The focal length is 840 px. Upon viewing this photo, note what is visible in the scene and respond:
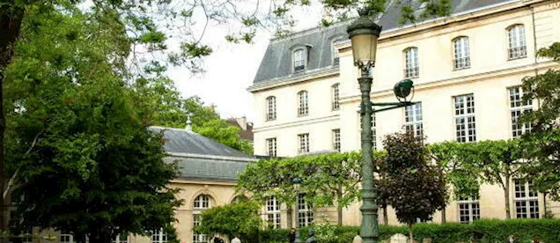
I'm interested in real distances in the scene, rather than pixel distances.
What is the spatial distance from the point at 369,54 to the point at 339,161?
31938 millimetres

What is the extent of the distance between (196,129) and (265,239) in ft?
86.4

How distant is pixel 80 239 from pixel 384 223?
50.4 ft

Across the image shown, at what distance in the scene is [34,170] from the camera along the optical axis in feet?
89.7

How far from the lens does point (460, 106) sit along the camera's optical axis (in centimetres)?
4265

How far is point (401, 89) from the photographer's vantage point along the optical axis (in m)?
11.0

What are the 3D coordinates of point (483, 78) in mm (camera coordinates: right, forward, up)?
(9982, 41368, 2095)

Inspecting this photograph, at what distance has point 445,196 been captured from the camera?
1261 inches

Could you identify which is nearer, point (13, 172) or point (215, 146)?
point (13, 172)

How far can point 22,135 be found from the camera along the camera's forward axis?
28008 mm

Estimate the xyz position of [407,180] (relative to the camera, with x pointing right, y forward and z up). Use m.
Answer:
(4.59, 30.56, -2.11)

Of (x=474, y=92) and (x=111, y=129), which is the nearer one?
(x=111, y=129)

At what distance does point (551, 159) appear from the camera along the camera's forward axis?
2696 centimetres

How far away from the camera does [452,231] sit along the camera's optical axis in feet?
123

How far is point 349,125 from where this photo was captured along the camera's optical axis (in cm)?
4725

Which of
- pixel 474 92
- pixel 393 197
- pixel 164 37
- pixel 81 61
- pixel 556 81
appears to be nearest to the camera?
pixel 164 37

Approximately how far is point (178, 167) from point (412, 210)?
9192mm

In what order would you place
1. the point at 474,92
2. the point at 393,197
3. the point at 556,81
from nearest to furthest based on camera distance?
1. the point at 556,81
2. the point at 393,197
3. the point at 474,92

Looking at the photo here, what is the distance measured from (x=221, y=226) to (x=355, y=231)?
644 cm

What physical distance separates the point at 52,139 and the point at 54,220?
13.5ft

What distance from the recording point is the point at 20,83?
20744 millimetres

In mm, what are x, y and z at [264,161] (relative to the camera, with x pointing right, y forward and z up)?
(-814, 44688, -2112)
